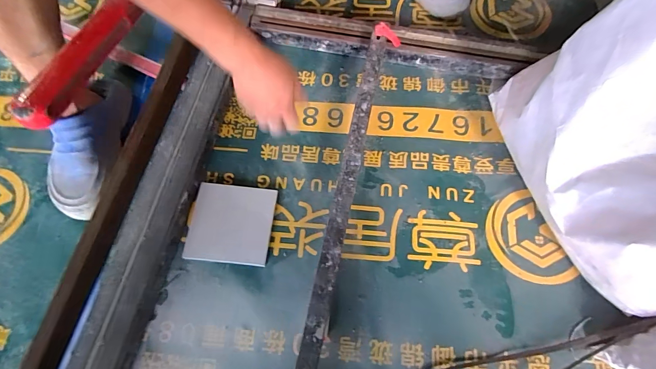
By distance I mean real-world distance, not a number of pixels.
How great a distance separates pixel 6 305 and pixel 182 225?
0.987 feet

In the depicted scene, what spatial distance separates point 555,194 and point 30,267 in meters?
0.85

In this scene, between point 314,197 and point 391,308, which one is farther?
point 314,197

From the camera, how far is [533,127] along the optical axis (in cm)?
51.1

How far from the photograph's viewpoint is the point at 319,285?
0.51m

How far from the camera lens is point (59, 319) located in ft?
1.36

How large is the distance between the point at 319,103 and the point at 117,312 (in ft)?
1.59

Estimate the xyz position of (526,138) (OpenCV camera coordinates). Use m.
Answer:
(0.304, -0.070, 0.531)

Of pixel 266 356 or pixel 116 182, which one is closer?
pixel 116 182

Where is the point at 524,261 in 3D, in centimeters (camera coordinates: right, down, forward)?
(32.2, 12.7, 56.9)

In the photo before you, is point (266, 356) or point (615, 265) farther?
point (266, 356)

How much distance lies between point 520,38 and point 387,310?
615 mm

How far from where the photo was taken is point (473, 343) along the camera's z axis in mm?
532

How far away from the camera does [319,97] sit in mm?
690

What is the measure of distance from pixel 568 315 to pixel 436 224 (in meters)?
0.24

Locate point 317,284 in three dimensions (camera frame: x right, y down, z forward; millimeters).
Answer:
(-15, 147, 509)

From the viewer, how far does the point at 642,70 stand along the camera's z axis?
39.7 cm

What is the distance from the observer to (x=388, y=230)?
0.59m

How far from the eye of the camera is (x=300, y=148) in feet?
2.14

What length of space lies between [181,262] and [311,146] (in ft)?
1.00

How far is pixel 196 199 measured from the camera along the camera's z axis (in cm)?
61.3
